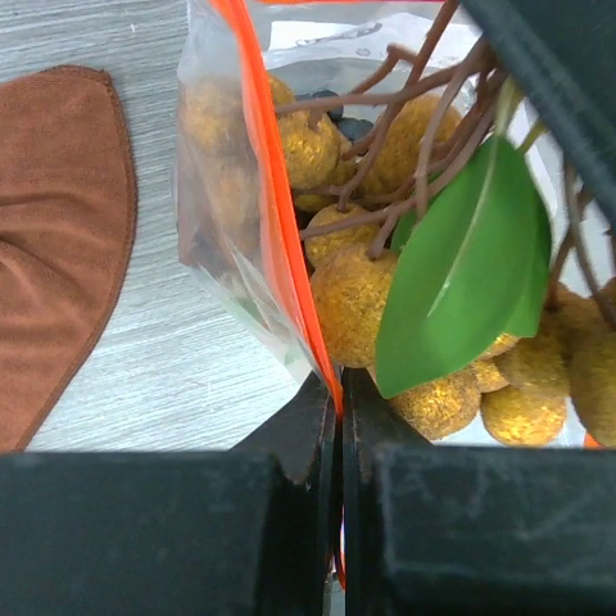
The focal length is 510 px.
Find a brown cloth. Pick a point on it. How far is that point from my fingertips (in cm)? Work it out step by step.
Where the fingertips would meet: pixel (338, 367), depth ≈ 14.9 cm
Brown cloth: pixel (25, 257), depth ≈ 30.3 cm
Ahead = object depth − fingertip depth = 30.3 − 14.9 = 15.4 cm
Right of the fingertips ≈ -19.3 cm
Down from the fingertips ≈ -4.9 cm
Total distance = √(ahead² + right² + down²) = √(15.4² + (-19.3)² + (-4.9)²) = 25.2 cm
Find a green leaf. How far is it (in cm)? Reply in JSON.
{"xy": [467, 275], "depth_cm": 9.4}
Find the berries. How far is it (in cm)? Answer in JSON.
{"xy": [352, 302], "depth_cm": 11.5}
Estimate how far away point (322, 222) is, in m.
0.137
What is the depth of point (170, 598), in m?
0.029
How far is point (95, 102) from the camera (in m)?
0.300
